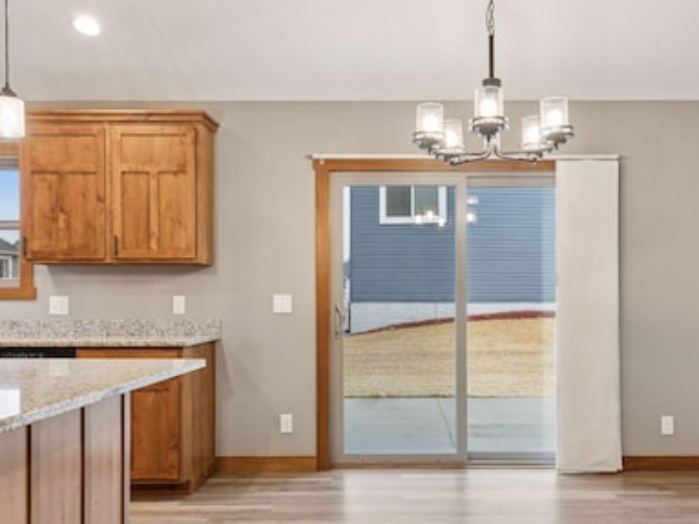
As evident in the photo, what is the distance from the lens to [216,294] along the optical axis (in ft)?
15.0

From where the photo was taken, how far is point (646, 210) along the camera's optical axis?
14.3 ft

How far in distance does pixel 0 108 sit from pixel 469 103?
2962 mm

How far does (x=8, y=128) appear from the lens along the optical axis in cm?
251

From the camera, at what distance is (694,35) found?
3871 millimetres

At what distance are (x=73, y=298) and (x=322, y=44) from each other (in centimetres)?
235

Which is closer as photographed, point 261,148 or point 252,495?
point 252,495

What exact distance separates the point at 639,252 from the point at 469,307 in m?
1.20

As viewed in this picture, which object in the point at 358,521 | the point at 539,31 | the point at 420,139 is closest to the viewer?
the point at 420,139

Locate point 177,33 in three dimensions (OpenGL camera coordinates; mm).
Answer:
(-1007, 1346, -4130)

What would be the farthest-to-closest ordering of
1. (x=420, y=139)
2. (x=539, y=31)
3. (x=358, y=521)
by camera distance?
1. (x=539, y=31)
2. (x=358, y=521)
3. (x=420, y=139)

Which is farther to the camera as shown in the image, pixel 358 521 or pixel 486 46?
pixel 486 46

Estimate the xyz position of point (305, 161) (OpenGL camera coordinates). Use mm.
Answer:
(-287, 673, -4585)

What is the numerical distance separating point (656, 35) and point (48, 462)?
12.6 ft

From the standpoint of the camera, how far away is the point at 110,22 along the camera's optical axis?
4077 millimetres

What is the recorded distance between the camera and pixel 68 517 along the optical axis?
2254 mm

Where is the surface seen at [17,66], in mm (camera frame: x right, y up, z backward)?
(-2090, 1226, -4475)

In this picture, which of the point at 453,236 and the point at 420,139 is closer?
the point at 420,139

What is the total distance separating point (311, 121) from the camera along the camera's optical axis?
4.61 meters

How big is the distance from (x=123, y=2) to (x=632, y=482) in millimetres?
4131

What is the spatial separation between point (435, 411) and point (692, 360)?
69.9 inches

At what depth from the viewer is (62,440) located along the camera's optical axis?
7.34 ft

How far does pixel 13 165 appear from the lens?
4877 millimetres
